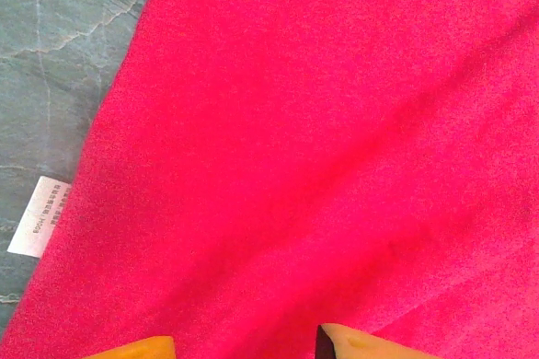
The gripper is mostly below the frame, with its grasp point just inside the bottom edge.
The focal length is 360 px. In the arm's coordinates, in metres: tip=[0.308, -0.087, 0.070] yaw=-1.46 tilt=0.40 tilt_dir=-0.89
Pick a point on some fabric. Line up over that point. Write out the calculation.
Fabric: at (306, 157)
Going straight down, the gripper lands at: (199, 265)
Error right in the image ≈ 0.046 m
Error up in the image ≈ 0.040 m
Image right, in the arm's axes = (cos(yaw), sin(yaw)) = (cos(-1.46), sin(-1.46)) = (0.111, -0.994)
Image up, in the arm's axes = (-sin(yaw), cos(yaw)) = (0.994, 0.111)
Move = error right × image right + error up × image up = 0.046 × (0.111, -0.994) + 0.040 × (0.994, 0.111) = (0.045, -0.041) m
New position = tip + move = (0.308, -0.087) + (0.045, -0.041) = (0.353, -0.128) m
Distance to move = √(0.045² + (-0.041)²) = 0.061 m
Lined up already (within 0.02 m)? 0.061 ≥ 0.02, so no
